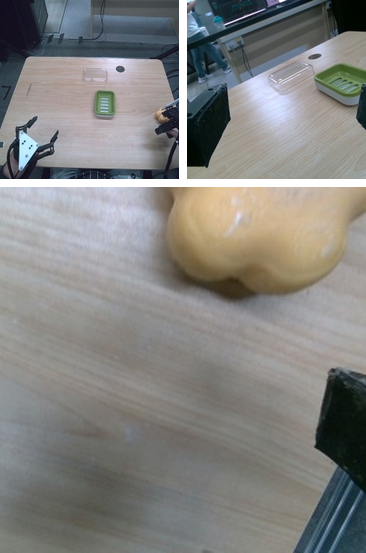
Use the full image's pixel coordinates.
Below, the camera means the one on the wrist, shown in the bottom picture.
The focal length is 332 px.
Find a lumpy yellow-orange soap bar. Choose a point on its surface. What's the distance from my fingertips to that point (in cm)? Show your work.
Where the fingertips would meet: at (162, 395), depth ≈ 11.2 cm
Lumpy yellow-orange soap bar: at (272, 233), depth ≈ 8.7 cm
Ahead = object depth - fingertip depth = 8.7 - 11.2 = -2.5 cm
Right of the fingertips ≈ 2.7 cm
Down from the fingertips ≈ -4.4 cm
Distance = sqrt(ahead^2 + right^2 + down^2) = sqrt((-2.5)^2 + 2.7^2 + (-4.4)^2) = 5.7 cm
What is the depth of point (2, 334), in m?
0.120
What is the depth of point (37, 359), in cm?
12.3
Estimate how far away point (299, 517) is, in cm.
14.2
